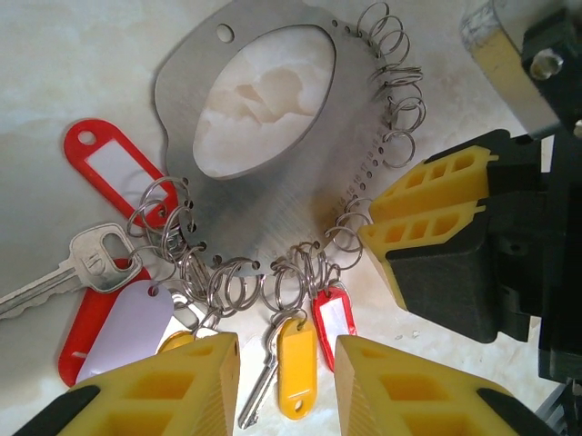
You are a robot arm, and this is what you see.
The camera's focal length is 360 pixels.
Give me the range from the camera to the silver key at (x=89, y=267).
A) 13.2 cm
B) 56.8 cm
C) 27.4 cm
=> A)
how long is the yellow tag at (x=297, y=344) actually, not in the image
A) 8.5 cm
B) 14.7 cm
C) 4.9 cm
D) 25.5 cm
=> C)
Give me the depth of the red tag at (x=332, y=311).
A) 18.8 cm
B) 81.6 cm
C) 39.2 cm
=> A)
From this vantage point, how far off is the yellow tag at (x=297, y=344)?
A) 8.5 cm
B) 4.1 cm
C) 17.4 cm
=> C)
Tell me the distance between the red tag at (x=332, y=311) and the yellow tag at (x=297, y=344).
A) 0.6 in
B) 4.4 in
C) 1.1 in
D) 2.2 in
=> C)
